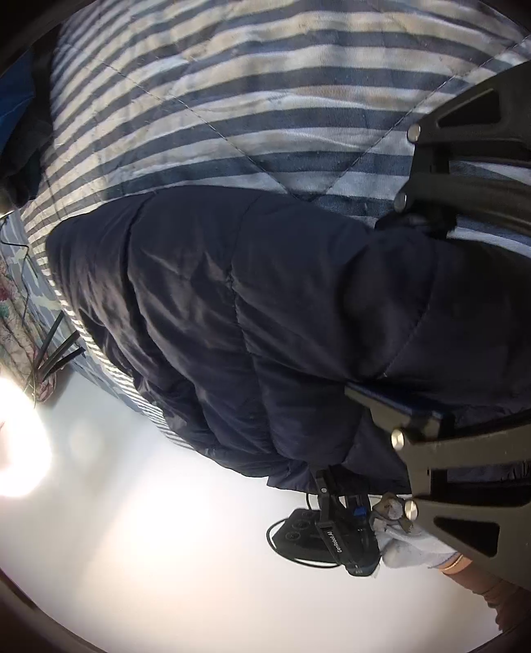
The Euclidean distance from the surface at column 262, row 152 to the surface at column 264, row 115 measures 1.9 cm.
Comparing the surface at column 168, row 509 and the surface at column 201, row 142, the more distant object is the surface at column 168, row 509.
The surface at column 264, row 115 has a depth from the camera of 8.0 cm.
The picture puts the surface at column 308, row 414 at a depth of 13.1 cm.
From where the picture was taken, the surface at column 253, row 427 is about 15.3 cm away.
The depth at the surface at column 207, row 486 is 51.6 cm.
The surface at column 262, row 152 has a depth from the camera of 9.4 cm.
